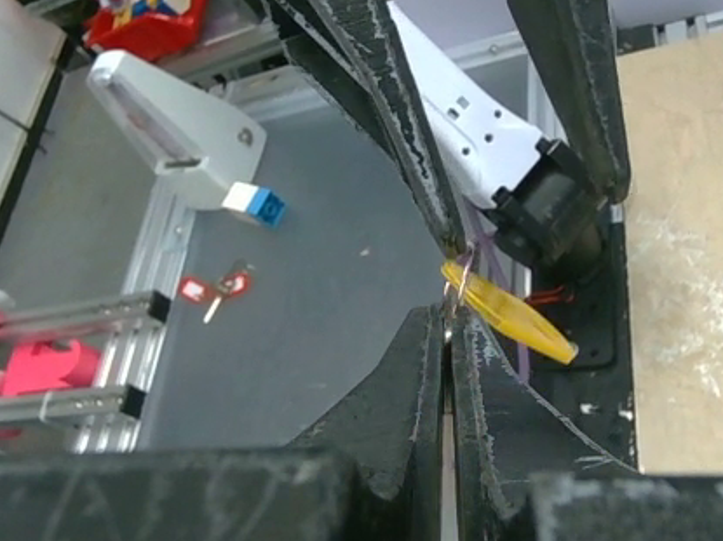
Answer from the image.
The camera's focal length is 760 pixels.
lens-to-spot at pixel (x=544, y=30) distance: 6.2 inches
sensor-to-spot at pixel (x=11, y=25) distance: 117.9 inches
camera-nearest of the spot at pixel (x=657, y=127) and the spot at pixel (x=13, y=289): The spot at pixel (x=657, y=127)
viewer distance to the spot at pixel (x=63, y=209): 106.6 inches
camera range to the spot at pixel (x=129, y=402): 32.4 inches
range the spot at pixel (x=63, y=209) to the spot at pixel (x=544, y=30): 108.6 inches
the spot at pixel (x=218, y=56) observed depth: 44.8 inches
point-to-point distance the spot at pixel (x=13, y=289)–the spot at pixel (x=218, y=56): 70.7 inches
